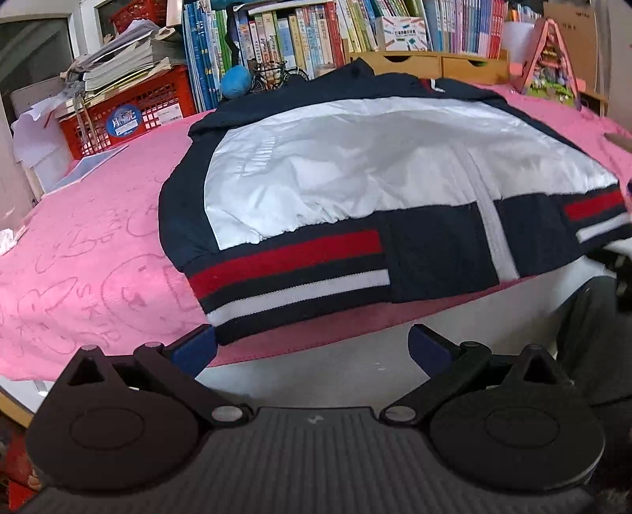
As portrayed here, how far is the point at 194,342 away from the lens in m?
0.106

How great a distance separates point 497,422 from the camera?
0.157ft

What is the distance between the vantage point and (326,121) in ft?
0.962

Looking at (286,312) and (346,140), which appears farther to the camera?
(346,140)

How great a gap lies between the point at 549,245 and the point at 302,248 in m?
0.150

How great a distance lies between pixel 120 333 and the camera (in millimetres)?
151

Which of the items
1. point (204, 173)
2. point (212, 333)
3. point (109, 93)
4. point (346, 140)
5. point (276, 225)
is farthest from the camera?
point (109, 93)

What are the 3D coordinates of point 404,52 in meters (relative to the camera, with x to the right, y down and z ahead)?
(0.206, -0.476, 0.547)

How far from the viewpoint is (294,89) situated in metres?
0.454

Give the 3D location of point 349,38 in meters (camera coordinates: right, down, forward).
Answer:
(0.080, -0.531, 0.573)

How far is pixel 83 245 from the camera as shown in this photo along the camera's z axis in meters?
0.196

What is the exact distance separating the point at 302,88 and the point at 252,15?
269 millimetres

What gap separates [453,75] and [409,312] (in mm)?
711

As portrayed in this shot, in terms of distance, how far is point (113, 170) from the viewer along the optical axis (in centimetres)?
37.4

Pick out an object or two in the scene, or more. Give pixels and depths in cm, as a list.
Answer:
- jacket [355,189]: 15.5 cm
- blue ball [235,80]: 51.8 cm
- pink blanket [79,245]: 19.8 cm
- red crate [130,115]: 51.9 cm

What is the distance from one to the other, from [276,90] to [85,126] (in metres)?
0.474

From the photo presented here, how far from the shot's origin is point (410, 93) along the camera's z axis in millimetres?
400

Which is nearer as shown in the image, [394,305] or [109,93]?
[394,305]
